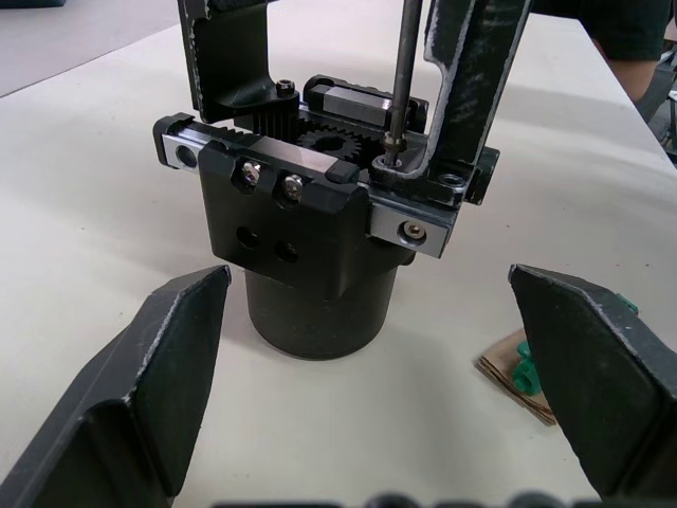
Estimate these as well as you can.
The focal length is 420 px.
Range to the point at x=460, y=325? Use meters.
0.138 m.
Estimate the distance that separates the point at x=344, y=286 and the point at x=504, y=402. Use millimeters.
62 mm.
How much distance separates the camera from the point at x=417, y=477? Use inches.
4.0 in.
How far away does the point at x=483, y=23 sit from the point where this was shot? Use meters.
0.068 m.
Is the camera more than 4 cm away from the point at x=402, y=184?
Yes.
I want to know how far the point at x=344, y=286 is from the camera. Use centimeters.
9.5 cm.
